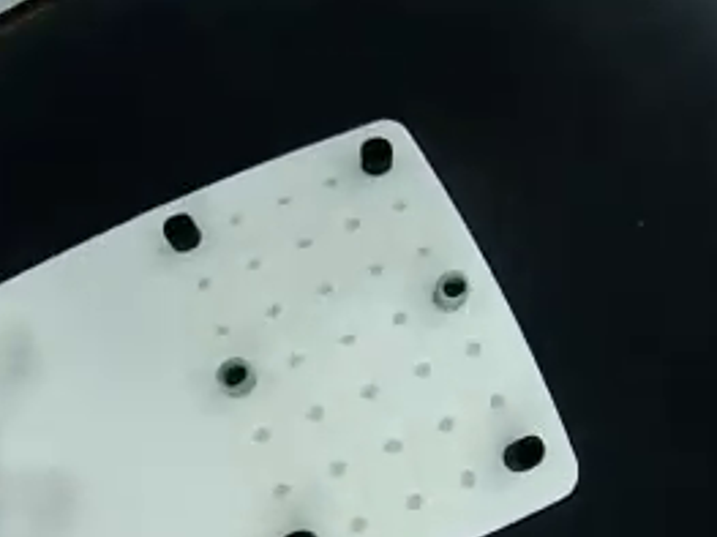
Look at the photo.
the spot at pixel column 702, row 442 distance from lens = 19.1 cm
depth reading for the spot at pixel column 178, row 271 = 20.9 cm
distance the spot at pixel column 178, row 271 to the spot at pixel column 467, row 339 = 10.8 cm
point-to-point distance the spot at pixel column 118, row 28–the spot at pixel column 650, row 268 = 28.0 cm
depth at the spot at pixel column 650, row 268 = 21.9 cm
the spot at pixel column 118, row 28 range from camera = 27.6 cm
